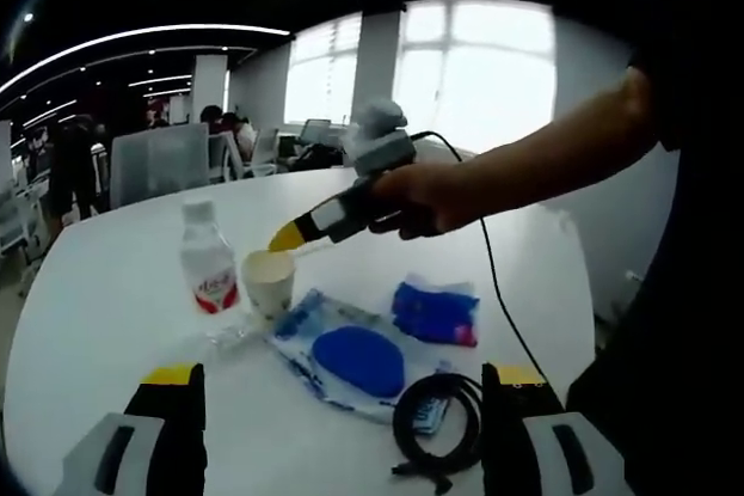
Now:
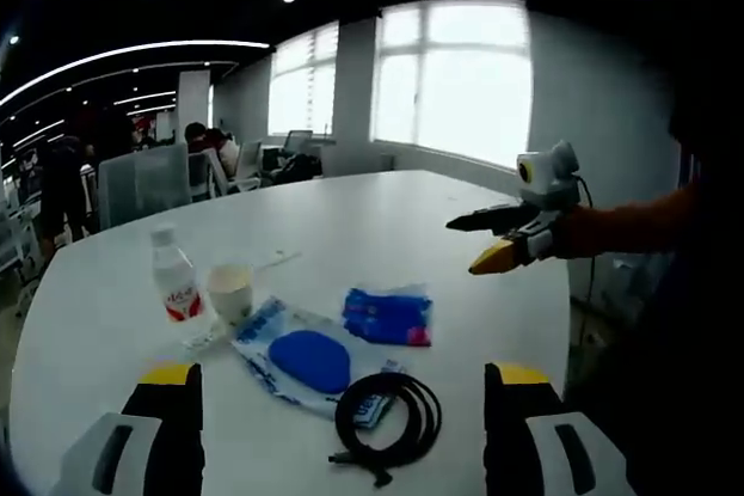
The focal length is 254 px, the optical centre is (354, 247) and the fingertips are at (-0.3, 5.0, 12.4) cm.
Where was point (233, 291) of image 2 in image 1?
[276, 280]
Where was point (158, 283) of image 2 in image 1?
[185, 268]
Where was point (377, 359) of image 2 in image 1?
[430, 359]
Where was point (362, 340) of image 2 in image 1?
[414, 338]
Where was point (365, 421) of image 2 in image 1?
[427, 426]
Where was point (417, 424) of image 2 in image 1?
[474, 428]
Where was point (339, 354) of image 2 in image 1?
[392, 353]
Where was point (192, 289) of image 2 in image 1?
[230, 277]
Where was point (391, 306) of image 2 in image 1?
[442, 303]
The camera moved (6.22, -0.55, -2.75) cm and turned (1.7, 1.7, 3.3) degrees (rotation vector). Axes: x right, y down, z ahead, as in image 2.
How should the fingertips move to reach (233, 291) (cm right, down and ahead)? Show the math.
In image 1: (276, 280)
Lens distortion: too large to triangulate
Estimated depth ≈ 29.4 cm
Right of the camera ≈ -15.4 cm
Down from the camera ≈ 5.5 cm
From the fingertips = (right, down, depth) - fingertips = (-15.4, 5.5, 29.4) - (-0.3, 5.0, 12.4) = (-15.1, 0.5, 17.0) cm
Would the fingertips close on that exact spot? no
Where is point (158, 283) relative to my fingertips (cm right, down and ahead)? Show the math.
In image 1: (185, 268)
Lens distortion: too large to triangulate
Estimated depth ≈ 22.5 cm
Right of the camera ≈ -22.6 cm
Down from the camera ≈ 4.1 cm
From the fingertips = (right, down, depth) - fingertips = (-22.6, 4.1, 22.5) - (-0.3, 5.0, 12.4) = (-22.3, -0.9, 10.1) cm
Would the fingertips close on that exact spot? no
